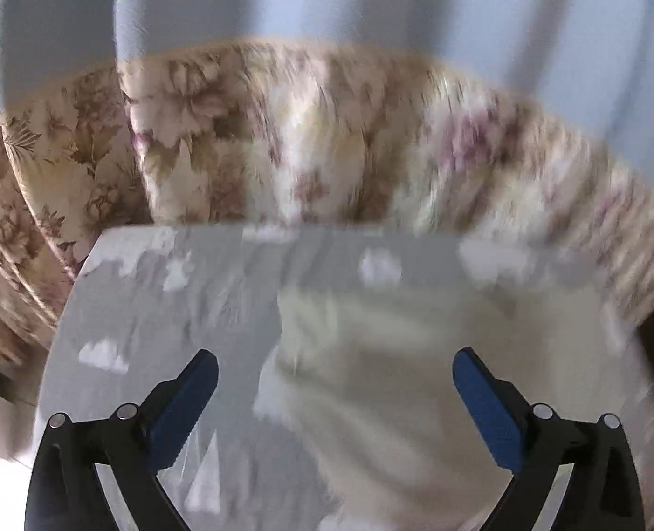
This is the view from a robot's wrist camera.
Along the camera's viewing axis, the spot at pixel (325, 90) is 27.0 centimeters out.
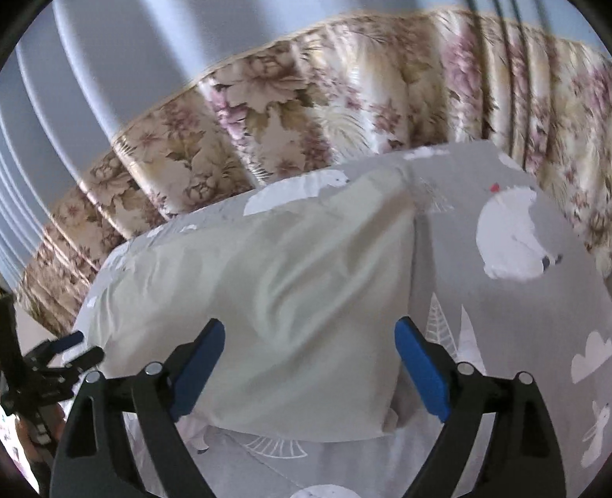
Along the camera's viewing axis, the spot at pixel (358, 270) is 18.8 centimeters out.
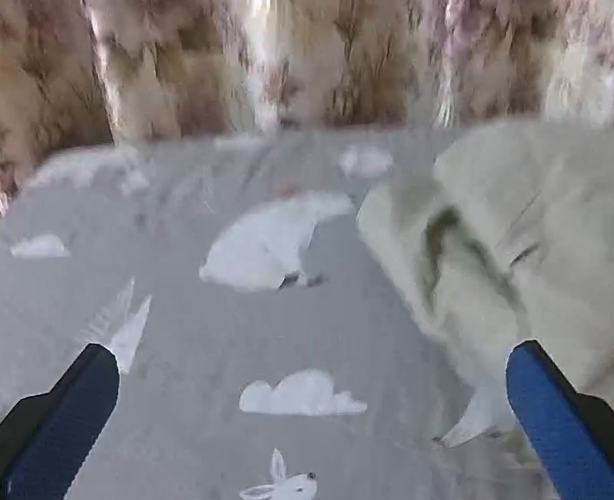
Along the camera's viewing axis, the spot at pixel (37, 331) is 35.4 centimeters out.
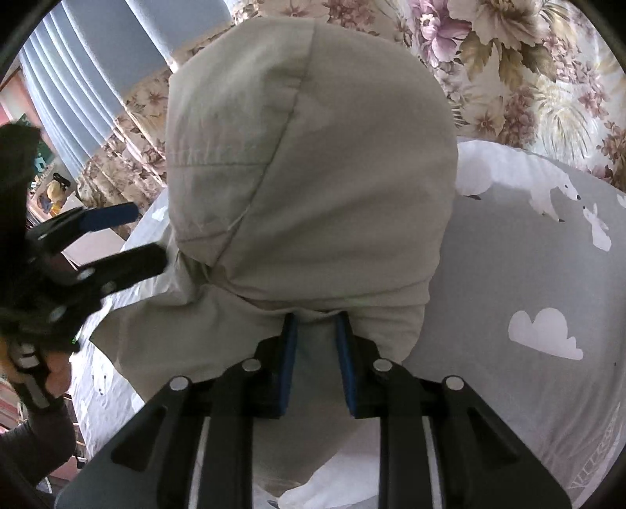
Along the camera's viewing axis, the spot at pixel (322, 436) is 10.2 centimeters out.
